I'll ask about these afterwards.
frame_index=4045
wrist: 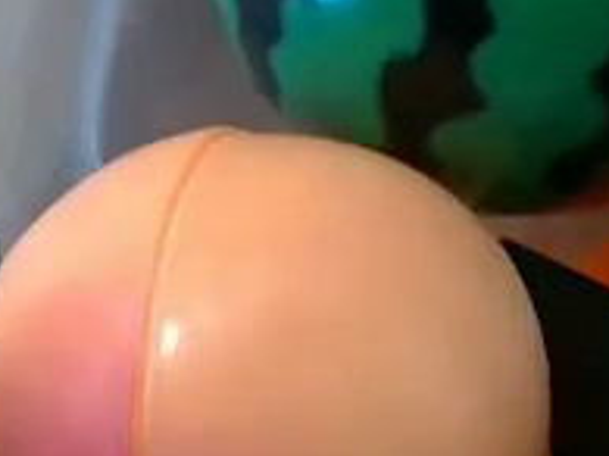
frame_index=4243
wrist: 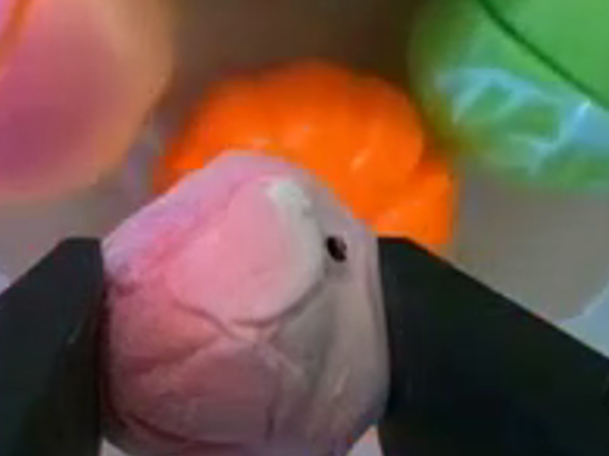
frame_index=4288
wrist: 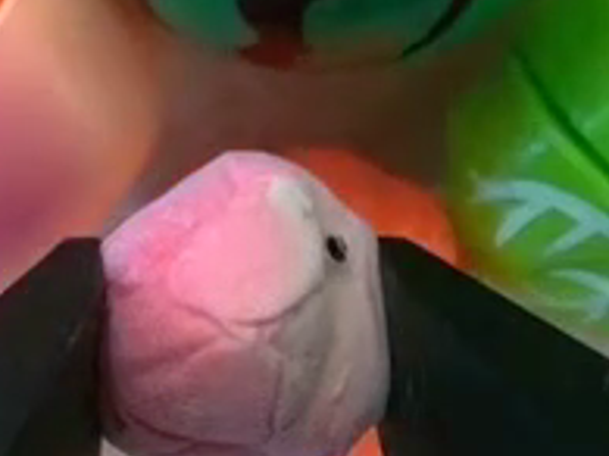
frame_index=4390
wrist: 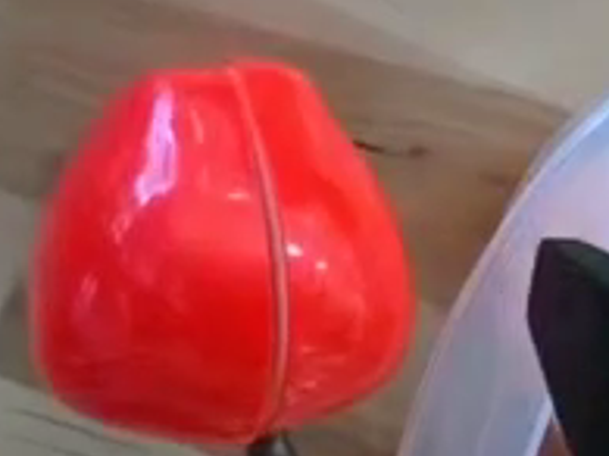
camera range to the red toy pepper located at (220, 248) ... 146 mm
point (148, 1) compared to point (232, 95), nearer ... point (232, 95)
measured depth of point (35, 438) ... 196 mm
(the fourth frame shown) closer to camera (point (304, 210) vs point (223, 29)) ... point (304, 210)
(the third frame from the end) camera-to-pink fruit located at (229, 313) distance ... 92 mm
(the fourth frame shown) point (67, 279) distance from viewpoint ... 146 mm
